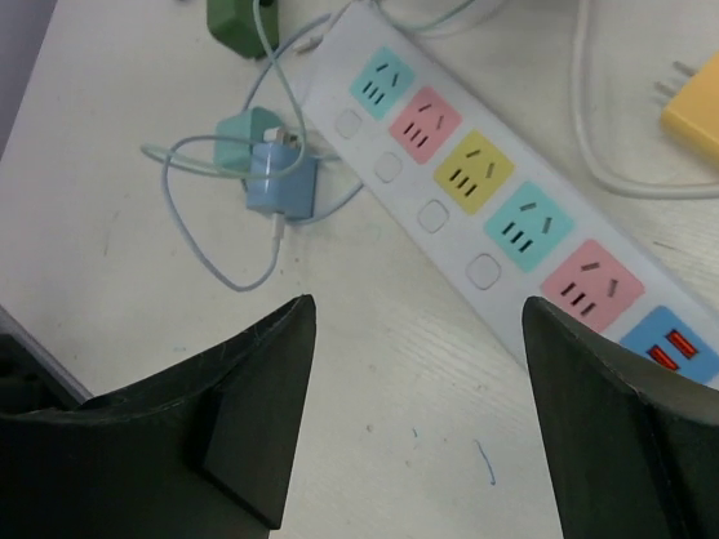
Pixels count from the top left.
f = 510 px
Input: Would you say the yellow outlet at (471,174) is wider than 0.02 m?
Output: yep
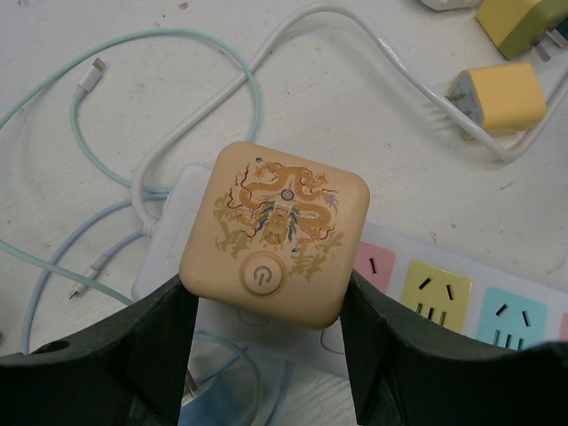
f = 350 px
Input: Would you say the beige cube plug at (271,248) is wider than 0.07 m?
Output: nope
